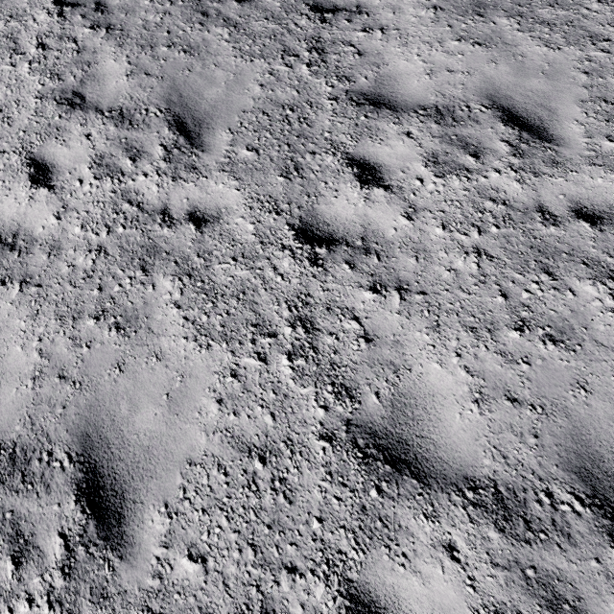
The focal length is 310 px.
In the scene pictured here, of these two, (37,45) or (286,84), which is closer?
(286,84)

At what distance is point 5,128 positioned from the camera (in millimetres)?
4246

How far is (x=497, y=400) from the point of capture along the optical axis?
8.39ft

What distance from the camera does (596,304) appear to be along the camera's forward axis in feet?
9.12

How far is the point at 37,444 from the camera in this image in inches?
110

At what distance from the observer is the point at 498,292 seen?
9.59ft

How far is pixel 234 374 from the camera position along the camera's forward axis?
2895mm

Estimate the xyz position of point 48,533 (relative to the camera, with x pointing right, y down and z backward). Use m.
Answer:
(-2.14, 1.88, -2.54)

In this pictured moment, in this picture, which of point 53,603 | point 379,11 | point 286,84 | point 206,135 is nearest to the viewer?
point 53,603

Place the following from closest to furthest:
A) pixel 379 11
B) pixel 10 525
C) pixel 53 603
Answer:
pixel 53 603 < pixel 10 525 < pixel 379 11

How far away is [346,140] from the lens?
150 inches

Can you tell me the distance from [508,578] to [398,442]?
1.08 m

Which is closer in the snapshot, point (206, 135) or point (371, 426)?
point (371, 426)

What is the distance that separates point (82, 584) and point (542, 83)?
22.9ft

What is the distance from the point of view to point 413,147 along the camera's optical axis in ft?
12.0

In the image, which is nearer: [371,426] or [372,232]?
[371,426]

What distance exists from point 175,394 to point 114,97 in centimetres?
422

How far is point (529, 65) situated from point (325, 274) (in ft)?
12.9

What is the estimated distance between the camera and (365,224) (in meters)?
3.36

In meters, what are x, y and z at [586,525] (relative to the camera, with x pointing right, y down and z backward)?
(2.00, 1.56, -2.19)

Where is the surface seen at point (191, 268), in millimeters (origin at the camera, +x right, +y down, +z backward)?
(-1264, -425, -3357)

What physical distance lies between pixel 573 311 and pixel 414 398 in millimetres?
1663

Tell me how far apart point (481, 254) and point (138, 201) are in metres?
3.90
